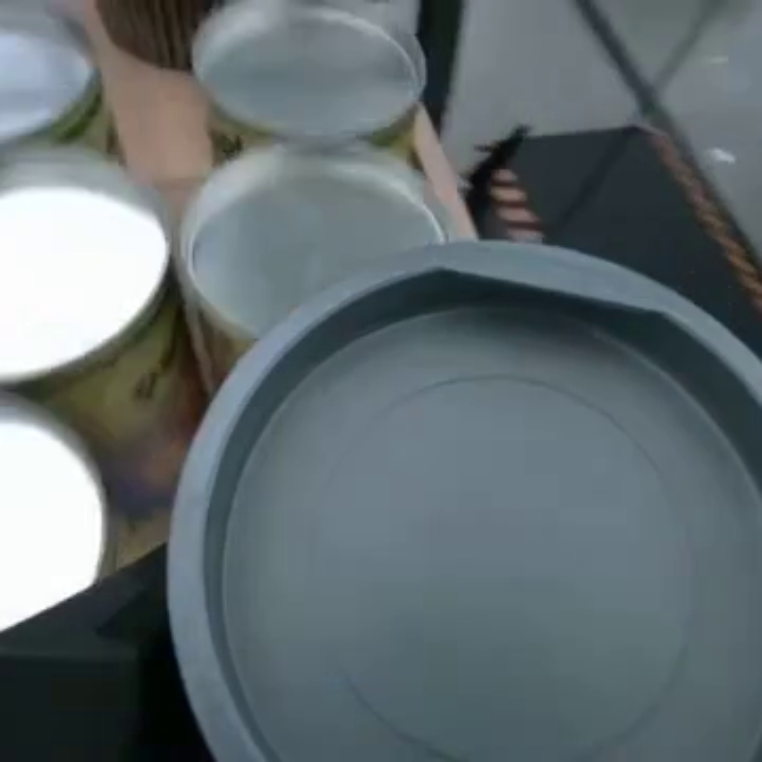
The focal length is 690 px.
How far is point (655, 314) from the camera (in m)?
0.08
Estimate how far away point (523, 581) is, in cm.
7.6
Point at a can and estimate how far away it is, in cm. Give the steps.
Location: (307, 73)
Edges: (200, 82), (424, 77)
Size in pixels = √((424 - 200)² + (82 - 77)²) = 224 px
True size ≈ 6.5 cm
Distance = focal length × true size / size in pixels = 690 × 6.5 / 224 = 20.0 cm
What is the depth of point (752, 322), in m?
1.48
